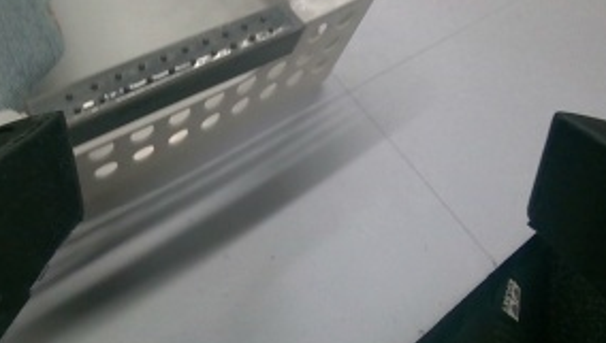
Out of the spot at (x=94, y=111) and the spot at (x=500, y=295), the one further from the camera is the spot at (x=500, y=295).
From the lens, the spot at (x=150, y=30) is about 8.7 inches away.
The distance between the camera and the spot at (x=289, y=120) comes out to 8.7 inches.
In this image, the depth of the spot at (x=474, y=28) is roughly 11.1 inches.
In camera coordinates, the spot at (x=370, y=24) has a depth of 10.3 inches.
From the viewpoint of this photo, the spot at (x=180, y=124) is 6.5 inches away.
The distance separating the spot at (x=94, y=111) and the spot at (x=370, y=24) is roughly 7.5 inches.
